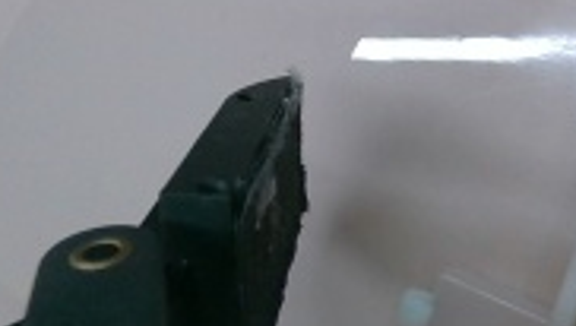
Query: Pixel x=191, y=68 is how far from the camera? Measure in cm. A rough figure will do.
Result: ~18cm.
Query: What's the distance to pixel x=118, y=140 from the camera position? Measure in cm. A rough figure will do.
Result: ~19cm.
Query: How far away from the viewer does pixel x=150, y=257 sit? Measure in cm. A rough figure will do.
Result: ~7cm.
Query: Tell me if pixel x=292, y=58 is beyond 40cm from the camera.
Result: Nope.
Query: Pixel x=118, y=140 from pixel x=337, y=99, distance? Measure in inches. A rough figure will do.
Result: ~2in.
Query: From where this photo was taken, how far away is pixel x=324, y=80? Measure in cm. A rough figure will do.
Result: ~17cm.
